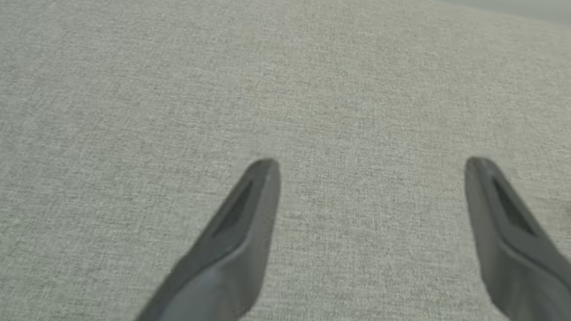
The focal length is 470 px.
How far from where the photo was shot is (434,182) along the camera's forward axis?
0.250 meters

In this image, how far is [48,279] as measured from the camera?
0.673 ft

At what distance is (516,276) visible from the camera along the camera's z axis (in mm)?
74

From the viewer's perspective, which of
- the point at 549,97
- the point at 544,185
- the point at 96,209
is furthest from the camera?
the point at 549,97

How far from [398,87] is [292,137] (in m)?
0.089

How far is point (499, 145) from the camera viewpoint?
0.895ft

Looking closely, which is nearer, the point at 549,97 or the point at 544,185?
the point at 544,185

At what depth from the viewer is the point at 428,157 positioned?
263 mm

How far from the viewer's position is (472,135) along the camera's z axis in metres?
0.278

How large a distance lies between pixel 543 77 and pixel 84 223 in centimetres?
32.3

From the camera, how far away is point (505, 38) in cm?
38.4

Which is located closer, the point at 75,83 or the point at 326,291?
the point at 326,291

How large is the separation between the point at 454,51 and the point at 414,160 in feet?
0.458

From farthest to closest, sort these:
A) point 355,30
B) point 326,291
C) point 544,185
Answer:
point 355,30 > point 544,185 > point 326,291

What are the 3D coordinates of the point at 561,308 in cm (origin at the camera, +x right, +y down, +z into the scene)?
(4.1, 2.2, 6.6)

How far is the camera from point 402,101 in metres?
0.297

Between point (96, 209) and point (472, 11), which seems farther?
point (472, 11)

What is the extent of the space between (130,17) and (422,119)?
0.217 meters

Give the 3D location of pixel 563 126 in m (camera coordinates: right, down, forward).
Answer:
(0.187, -0.023, 0.292)

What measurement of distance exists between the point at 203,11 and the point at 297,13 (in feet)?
0.233

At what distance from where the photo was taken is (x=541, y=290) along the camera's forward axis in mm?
69

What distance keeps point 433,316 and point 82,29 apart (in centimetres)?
28.4

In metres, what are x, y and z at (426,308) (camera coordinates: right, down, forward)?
(0.062, 0.065, 0.203)
